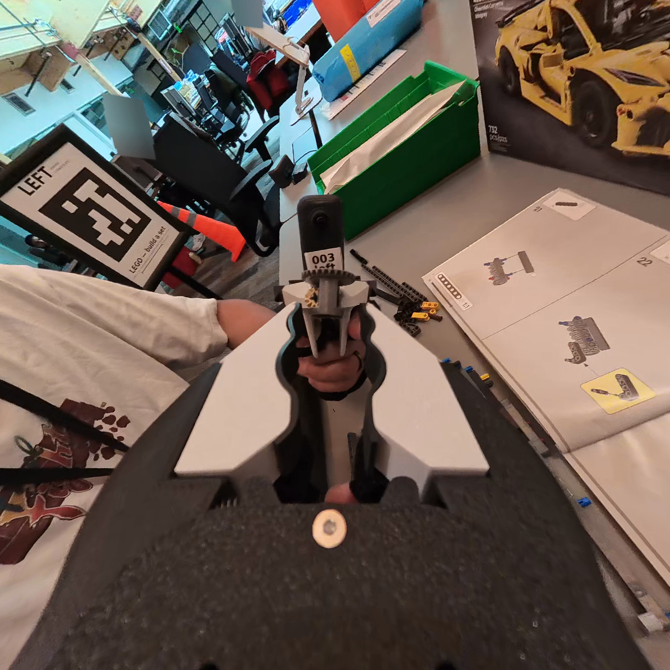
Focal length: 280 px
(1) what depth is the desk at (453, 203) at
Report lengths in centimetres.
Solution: 44.8 cm
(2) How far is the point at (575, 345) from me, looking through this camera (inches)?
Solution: 10.1 in
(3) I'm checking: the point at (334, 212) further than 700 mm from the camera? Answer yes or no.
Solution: No
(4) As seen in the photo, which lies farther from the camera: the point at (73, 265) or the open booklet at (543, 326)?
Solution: The point at (73, 265)
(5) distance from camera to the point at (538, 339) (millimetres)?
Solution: 278 mm
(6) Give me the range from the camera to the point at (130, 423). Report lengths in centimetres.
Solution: 37.0 cm
